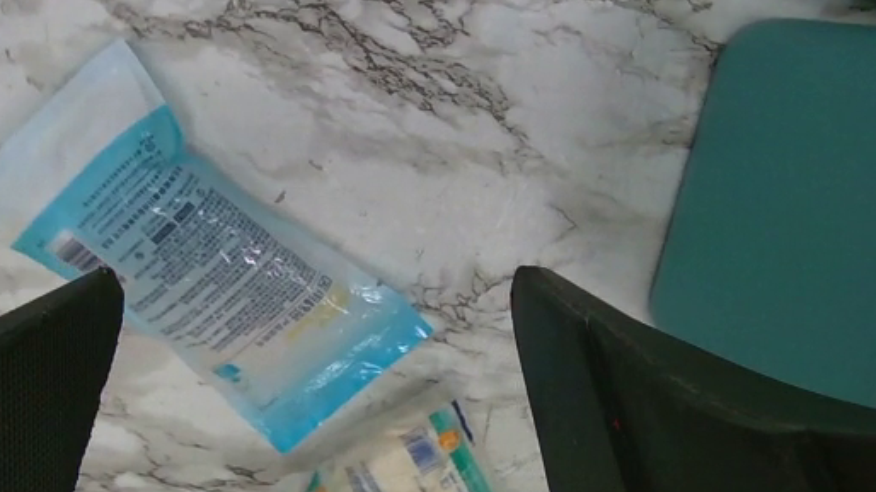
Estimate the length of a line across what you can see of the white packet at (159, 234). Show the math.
True size ~ 17.2 cm
Endpoints: (32, 118), (344, 404)
Size in the image = sqrt((344 - 32)**2 + (404 - 118)**2) = 423 px
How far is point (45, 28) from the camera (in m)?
0.24
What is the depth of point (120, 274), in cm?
25.6
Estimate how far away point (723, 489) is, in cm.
6.7
